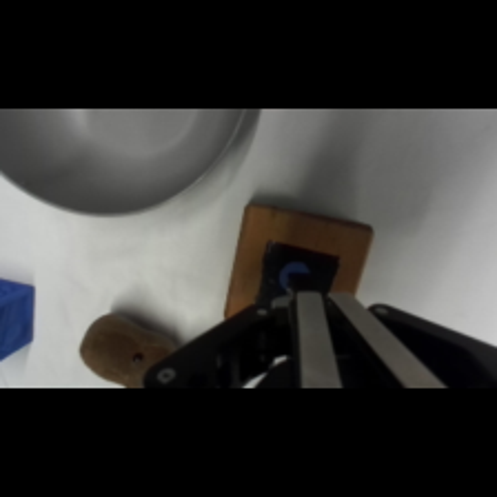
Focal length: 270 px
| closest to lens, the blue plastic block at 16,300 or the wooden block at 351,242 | wooden block |
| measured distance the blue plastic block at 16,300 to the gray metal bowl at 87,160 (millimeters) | 135 |
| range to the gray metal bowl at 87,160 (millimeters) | 197 |
